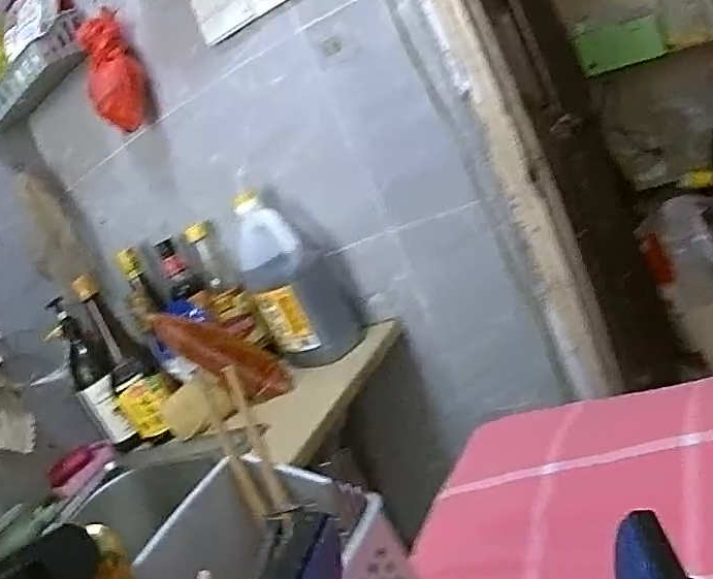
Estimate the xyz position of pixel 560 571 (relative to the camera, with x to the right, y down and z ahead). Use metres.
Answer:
(0.119, 0.169, 0.339)

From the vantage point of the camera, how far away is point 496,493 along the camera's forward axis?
428 mm

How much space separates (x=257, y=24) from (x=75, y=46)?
1.049 ft

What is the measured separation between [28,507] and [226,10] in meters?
0.745

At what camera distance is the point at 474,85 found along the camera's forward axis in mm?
732

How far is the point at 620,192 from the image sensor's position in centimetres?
148.1

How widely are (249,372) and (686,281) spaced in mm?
1227

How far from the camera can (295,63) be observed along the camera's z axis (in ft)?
2.621

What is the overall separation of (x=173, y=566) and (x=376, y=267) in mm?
647

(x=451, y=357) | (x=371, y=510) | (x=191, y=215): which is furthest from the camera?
(x=191, y=215)

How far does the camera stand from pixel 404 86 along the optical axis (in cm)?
75.5

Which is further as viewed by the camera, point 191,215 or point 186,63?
point 191,215

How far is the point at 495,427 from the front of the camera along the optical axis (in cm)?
52.6

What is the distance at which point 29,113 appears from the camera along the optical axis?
1.013m

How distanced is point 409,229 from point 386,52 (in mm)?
234

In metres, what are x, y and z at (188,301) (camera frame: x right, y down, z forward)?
(-0.262, 0.015, 0.964)

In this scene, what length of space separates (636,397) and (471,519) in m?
0.162

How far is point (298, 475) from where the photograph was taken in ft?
0.946

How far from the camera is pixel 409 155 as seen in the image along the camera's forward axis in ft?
2.593

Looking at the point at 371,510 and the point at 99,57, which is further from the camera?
the point at 99,57

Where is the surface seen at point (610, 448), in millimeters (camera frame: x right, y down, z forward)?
(172, 107, 398)

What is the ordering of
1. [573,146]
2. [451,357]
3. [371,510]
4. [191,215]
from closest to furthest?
1. [371,510]
2. [451,357]
3. [191,215]
4. [573,146]

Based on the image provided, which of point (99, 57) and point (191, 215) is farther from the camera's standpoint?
point (191, 215)
